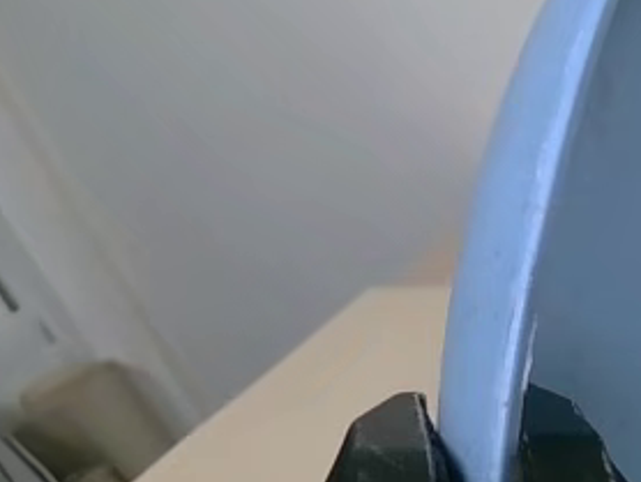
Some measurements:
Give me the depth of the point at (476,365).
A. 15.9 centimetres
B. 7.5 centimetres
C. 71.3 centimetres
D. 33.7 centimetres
B
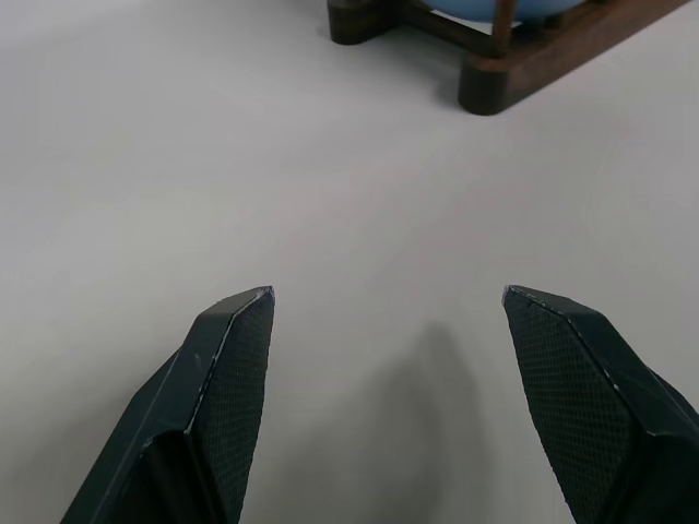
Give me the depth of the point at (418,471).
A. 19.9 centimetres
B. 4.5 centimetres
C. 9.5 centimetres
C
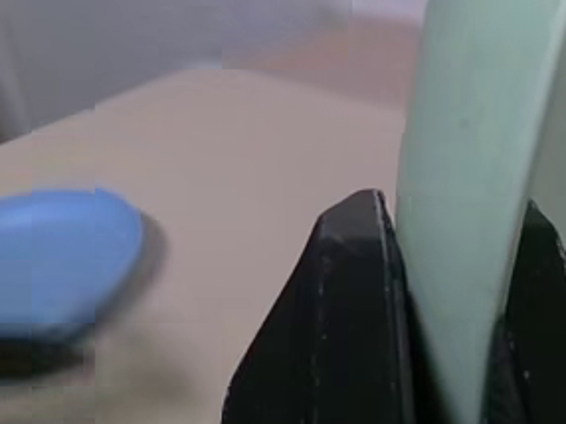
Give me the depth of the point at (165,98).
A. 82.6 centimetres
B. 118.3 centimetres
A
